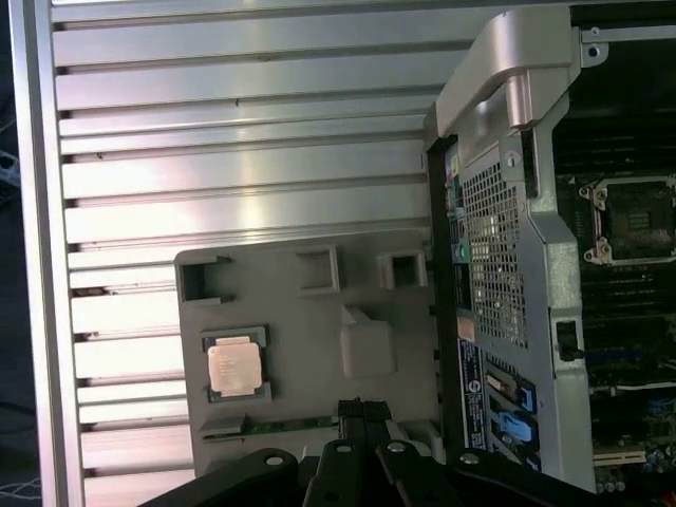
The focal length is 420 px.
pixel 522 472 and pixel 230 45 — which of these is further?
pixel 230 45

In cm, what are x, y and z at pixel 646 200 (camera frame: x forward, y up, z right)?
(35.8, 5.1, 26.8)

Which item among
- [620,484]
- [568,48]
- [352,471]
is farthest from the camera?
[620,484]

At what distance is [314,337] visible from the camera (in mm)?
363

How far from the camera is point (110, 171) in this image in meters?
0.368

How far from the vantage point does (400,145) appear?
37.4 cm

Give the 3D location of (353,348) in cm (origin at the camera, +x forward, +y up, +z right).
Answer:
(22.6, -4.8, 0.8)

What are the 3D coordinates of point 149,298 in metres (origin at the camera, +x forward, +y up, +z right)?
(0.367, -0.035, -0.166)

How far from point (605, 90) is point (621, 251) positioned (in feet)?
0.462

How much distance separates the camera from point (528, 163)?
221 millimetres

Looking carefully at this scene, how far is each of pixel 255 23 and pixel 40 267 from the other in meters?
0.288

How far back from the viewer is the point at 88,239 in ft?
1.202

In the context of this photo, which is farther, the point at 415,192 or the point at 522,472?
the point at 415,192

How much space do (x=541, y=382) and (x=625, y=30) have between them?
185mm

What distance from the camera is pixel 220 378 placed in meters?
0.346

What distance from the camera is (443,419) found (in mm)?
364

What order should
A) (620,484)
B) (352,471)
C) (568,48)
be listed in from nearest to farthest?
(352,471) < (568,48) < (620,484)

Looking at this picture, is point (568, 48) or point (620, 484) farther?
point (620, 484)

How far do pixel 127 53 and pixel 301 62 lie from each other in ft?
0.512

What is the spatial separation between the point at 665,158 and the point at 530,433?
0.287 metres

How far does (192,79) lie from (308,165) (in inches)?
5.09

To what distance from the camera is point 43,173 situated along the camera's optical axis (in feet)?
1.204

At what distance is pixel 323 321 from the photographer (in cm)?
36.4
